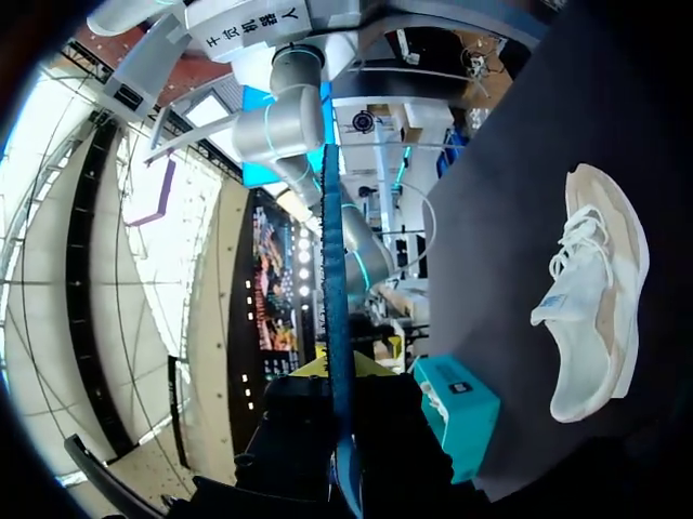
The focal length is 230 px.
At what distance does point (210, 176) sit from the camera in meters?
4.662

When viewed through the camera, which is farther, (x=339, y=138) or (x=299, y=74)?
(x=339, y=138)

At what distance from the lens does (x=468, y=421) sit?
1.206 ft

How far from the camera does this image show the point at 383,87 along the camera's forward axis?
56.92 inches

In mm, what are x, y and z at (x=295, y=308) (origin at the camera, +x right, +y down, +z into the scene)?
(-1431, 1275, 6525)

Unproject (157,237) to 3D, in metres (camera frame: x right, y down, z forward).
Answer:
(-3.842, -0.575, 3.545)

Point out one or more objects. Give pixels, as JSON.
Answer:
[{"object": "shoe", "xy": [590, 314]}, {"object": "insole", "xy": [334, 281]}]

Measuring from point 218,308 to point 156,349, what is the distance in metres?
1.983

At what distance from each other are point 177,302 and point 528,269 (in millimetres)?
5676

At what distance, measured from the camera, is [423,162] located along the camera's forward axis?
3.163m

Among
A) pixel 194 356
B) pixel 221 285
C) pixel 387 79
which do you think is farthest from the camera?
pixel 221 285

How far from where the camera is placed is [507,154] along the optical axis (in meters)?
0.334

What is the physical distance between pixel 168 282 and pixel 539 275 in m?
5.490

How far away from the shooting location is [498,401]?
367 mm

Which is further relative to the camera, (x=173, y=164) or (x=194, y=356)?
(x=194, y=356)

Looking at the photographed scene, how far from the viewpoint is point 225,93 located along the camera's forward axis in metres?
1.960

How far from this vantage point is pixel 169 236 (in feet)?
12.586

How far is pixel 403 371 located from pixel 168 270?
4823 mm
